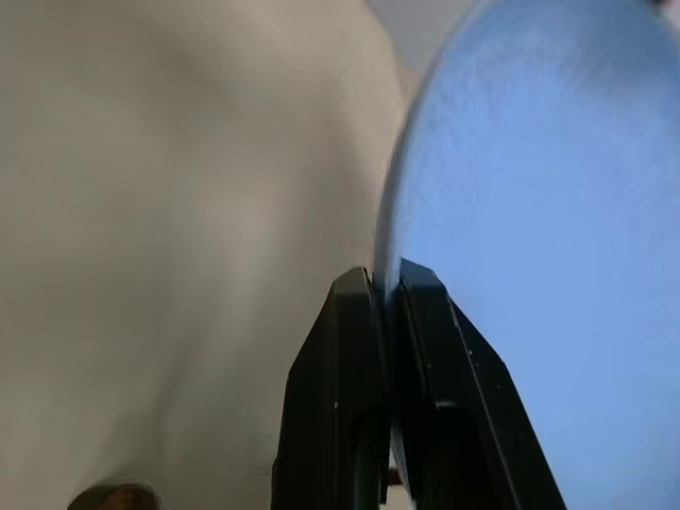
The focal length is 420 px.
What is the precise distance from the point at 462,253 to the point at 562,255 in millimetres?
48

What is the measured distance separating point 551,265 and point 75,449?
17.9cm

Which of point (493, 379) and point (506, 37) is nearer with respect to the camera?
point (493, 379)

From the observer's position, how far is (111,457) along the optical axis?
158 mm

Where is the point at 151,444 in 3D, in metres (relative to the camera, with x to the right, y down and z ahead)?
(-0.076, 0.079, 0.173)

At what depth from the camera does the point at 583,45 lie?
139mm

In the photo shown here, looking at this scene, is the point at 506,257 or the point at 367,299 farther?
the point at 506,257

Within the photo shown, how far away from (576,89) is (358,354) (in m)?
0.131

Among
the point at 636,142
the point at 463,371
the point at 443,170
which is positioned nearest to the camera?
the point at 463,371

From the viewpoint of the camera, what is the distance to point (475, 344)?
68 mm

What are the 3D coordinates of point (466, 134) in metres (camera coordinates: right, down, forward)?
(0.038, -0.034, 0.119)

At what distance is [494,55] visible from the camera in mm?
120

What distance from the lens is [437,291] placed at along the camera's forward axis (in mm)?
76

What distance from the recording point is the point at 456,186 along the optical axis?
117 mm

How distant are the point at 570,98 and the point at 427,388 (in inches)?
4.99

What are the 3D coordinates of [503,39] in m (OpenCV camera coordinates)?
(0.049, -0.062, 0.121)

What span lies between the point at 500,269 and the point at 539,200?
0.031 metres

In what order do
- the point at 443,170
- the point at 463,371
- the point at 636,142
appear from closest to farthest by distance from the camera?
1. the point at 463,371
2. the point at 443,170
3. the point at 636,142

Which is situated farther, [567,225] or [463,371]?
[567,225]

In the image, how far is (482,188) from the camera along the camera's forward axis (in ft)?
0.404

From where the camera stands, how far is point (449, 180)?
0.377 feet

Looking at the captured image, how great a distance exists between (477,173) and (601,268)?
0.225 feet

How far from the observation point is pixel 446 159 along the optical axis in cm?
11.4
